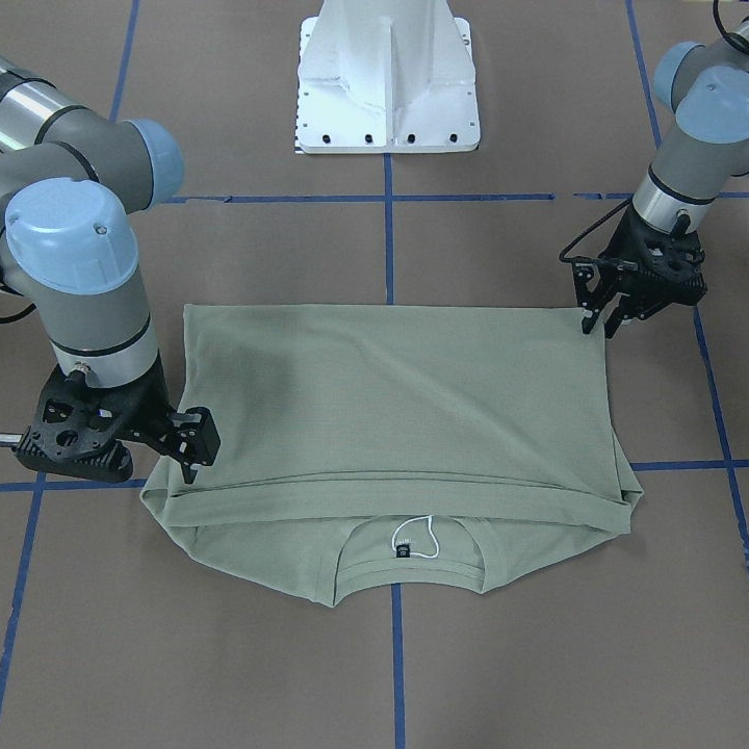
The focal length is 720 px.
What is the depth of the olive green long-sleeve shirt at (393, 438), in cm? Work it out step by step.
Edge pixels: (393, 305), (393, 570)
True span ≈ 32.8 cm
Span in the image = 570 - 305 = 265 px
Depth = focal length × true span / span in the image = 720 × 32.8 / 265 = 89.1 cm
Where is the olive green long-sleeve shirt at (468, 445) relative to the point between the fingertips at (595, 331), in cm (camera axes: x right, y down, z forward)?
-16.3, 13.9, -6.3
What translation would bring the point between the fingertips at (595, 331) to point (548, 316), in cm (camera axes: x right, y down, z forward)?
-5.8, -1.9, 1.0
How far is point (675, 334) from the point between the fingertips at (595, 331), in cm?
11.0
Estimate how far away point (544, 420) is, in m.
0.860
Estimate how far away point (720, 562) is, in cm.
80.9
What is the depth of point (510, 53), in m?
1.129
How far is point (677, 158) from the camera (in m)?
0.694
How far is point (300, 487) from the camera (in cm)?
80.9
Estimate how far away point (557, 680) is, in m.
0.752
